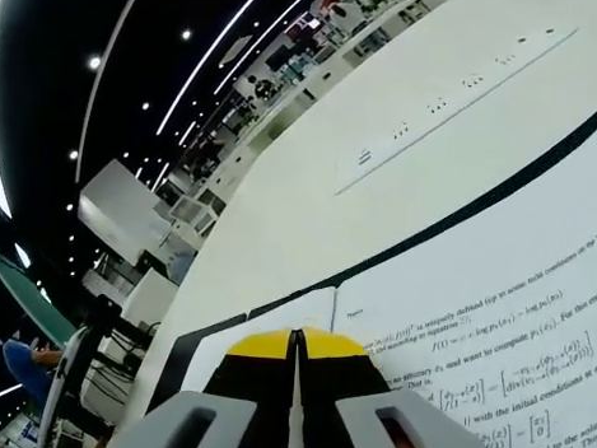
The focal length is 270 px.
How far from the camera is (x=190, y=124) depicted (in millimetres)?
5123

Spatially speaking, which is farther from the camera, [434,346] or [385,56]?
[385,56]

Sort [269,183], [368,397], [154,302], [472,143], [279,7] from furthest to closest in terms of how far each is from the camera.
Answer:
[279,7]
[154,302]
[269,183]
[472,143]
[368,397]

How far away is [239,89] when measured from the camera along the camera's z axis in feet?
17.06

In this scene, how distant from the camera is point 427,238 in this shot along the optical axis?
13.8 centimetres

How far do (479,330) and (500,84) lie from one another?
0.21 m

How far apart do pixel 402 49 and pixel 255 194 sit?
48.8cm

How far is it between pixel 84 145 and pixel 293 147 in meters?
4.01

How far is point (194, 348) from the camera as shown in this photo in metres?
0.28

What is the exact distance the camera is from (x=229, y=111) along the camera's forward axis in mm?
5057

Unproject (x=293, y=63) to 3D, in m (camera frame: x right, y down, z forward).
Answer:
(-0.087, -3.342, 4.890)

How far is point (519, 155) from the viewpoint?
0.11 metres

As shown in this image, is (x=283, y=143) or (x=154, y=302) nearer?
(x=283, y=143)

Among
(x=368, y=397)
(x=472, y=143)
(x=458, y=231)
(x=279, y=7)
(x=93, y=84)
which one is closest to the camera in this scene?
(x=368, y=397)

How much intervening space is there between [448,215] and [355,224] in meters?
0.09

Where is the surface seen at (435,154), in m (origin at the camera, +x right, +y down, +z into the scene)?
(0.107, -0.053, 0.185)

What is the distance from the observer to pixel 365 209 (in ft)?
0.71

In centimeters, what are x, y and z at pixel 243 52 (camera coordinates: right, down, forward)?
(-124.0, -392.9, 520.1)

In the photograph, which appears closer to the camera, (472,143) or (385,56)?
(472,143)

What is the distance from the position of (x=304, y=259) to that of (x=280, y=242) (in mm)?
73

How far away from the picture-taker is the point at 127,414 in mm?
302

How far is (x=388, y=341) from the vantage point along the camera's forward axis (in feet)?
0.37
